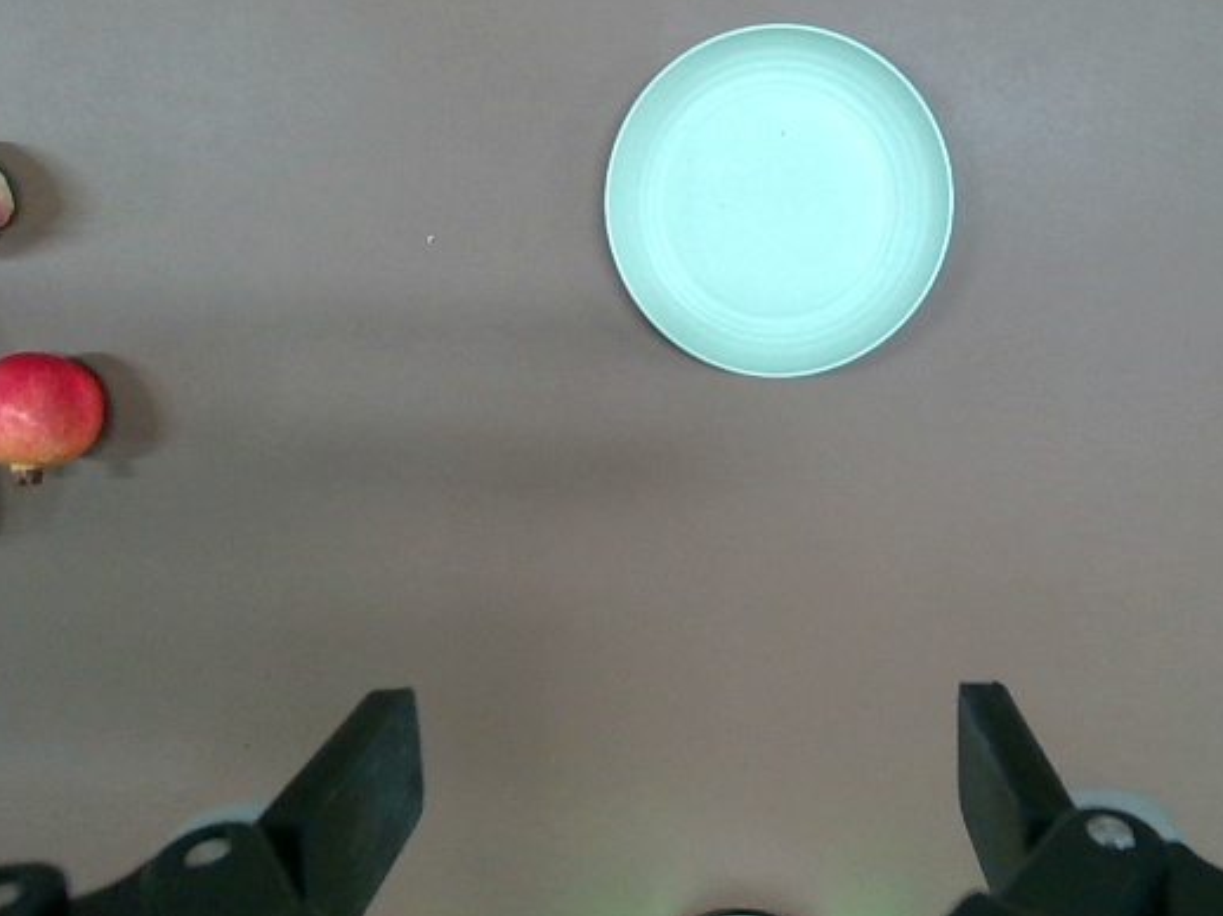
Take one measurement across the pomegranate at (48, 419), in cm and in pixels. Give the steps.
Physical span ≈ 7.4 cm
Opposite edges: (48, 355), (48, 466)
Span in the image = 466 − 355 = 111 px
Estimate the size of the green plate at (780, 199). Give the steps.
Physical span ≈ 22.7 cm
Opposite edges: (779, 24), (779, 376)
Span in the image = 376 − 24 = 352 px
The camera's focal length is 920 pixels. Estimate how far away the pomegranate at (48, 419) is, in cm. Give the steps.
Depth = focal length × physical span / span in the image = 920 × 7.4 / 111 = 61.3 cm
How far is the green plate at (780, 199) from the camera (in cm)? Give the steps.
Depth = focal length × physical span / span in the image = 920 × 22.7 / 352 = 59.3 cm
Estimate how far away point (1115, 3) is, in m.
0.578
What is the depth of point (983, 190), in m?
0.603
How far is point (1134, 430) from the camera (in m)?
0.628
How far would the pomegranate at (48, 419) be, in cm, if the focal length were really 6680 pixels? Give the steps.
Depth = focal length × physical span / span in the image = 6680 × 7.4 / 111 = 445.3 cm
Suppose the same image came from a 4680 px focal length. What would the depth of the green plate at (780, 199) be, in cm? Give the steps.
Depth = focal length × physical span / span in the image = 4680 × 22.7 / 352 = 301.8 cm
